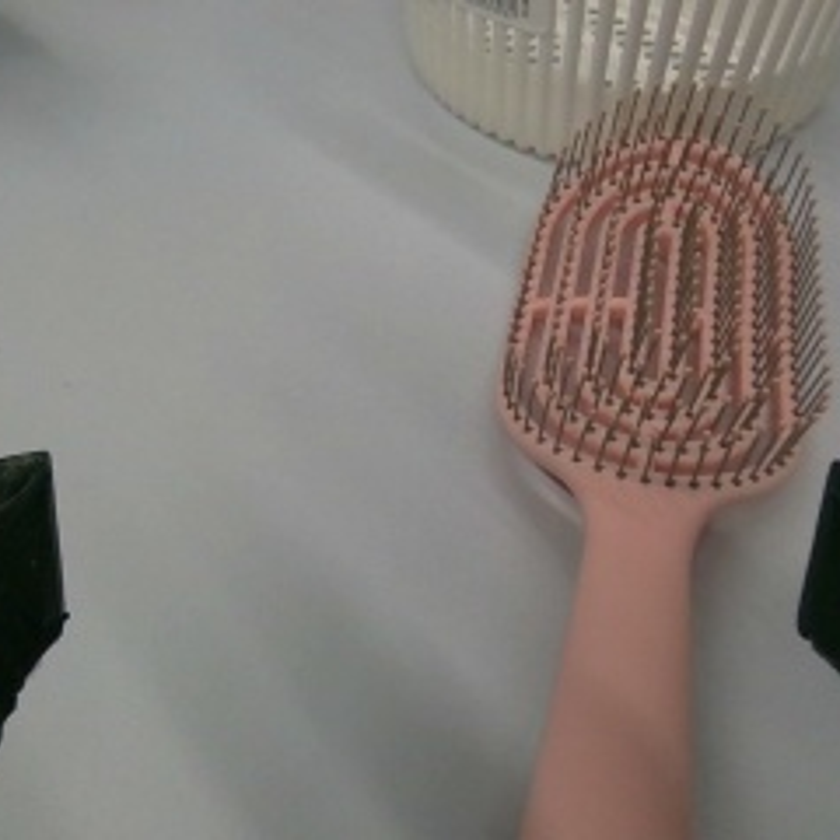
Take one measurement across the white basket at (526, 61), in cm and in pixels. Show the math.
Actual size ~ 12.5 cm
Edge pixels: (425, 78), (831, 78)
Size in pixels = 831 - 425 = 406 px
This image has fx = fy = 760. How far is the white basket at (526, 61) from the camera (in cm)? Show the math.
Depth = focal length * actual size / size in pixels = 760 * 12.5 / 406 = 23.4 cm
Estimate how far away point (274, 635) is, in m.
0.167
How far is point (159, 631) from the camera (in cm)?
17.1
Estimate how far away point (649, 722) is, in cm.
12.8
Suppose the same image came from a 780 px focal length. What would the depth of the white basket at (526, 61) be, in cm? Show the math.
Depth = focal length * actual size / size in pixels = 780 * 12.5 / 406 = 24.0 cm
